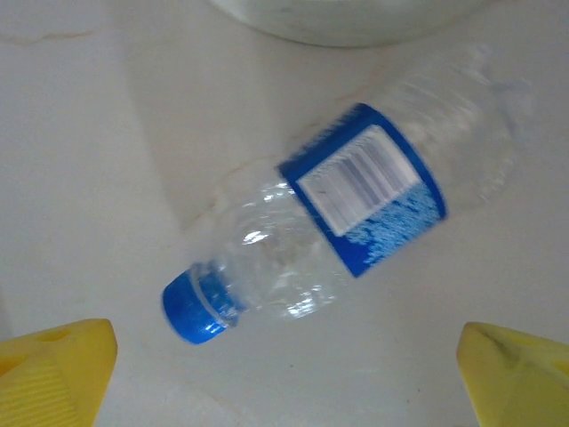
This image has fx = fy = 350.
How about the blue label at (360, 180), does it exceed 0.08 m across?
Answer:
no
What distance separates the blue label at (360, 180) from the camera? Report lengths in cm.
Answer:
11.5 cm
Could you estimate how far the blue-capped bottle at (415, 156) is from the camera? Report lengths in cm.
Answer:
11.2 cm
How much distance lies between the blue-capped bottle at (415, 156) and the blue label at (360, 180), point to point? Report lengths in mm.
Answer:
19 mm
